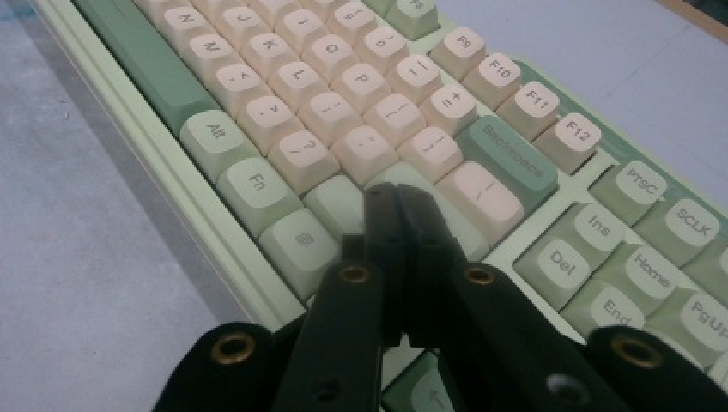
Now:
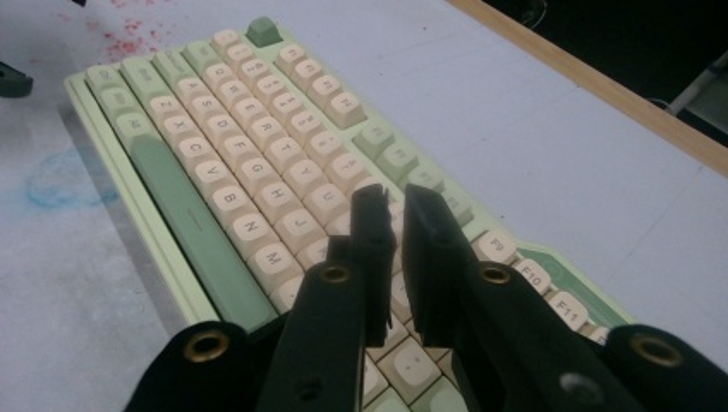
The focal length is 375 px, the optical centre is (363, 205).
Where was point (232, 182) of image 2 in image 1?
out of view
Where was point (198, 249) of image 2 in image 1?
[122, 35]
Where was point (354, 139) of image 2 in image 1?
out of view
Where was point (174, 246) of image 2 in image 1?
[96, 39]
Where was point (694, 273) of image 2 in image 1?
[672, 115]
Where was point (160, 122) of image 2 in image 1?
out of view
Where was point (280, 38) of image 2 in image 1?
out of view
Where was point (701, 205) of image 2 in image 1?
[685, 58]
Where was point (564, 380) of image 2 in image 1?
on the gripper
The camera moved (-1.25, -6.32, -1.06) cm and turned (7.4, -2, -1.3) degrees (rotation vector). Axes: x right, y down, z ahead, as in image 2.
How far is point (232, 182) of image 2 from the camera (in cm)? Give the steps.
In image 1: out of view, so can't triangulate
Depth by eye ≈ 17.8 cm
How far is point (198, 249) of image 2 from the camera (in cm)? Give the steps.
In image 1: (122, 35)
Lens distortion: small
With the camera's turn undone = (122, 35) rotated by (-7.4, 2, 1.3) degrees = (154, 88)
Shift in y = 88 - 249 = -161 px
Pixels from centre = 88 - 205 = -117 px
Depth = (focal length · move down - pixels from centre · move ahead) / shift = (375 · (-6.32) - (-117) · (-1.06)) / (-161) = (-2370 - 124.02) / (-161) = -2494.02 / (-161) = 15.5 cm
